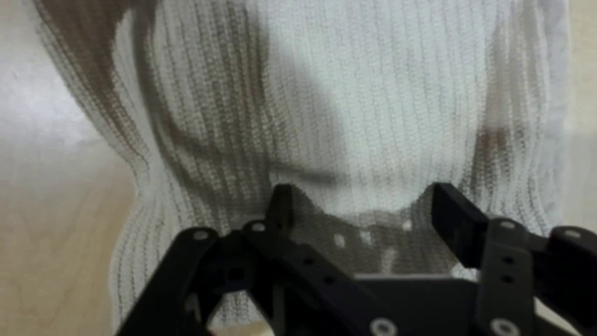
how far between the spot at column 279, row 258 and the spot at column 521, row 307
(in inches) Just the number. 2.3
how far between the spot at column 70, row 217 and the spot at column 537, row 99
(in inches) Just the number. 8.9
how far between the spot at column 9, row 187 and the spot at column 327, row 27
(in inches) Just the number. 6.6
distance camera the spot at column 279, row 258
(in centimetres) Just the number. 9.6
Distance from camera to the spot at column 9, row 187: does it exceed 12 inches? No
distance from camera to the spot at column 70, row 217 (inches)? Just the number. 6.5
